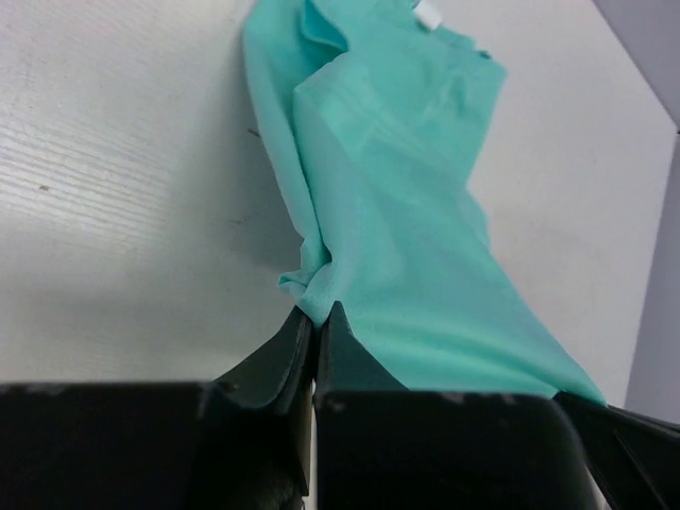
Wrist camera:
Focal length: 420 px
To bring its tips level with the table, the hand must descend 0.137m.
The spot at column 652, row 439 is 0.180m above the table.
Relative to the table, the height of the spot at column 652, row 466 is 0.182m.
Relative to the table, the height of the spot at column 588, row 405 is 0.150m.
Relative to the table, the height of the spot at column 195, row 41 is 0.000m.
